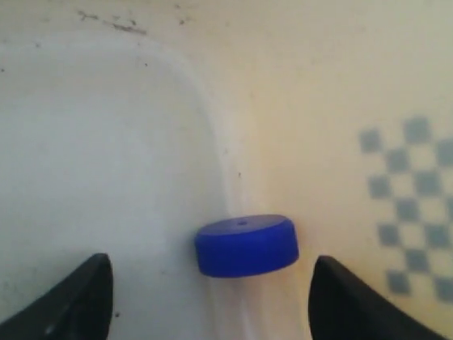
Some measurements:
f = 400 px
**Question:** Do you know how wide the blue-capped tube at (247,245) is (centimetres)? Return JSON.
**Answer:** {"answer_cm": 3.1}

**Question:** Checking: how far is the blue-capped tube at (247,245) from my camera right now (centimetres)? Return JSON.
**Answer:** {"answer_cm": 11.5}

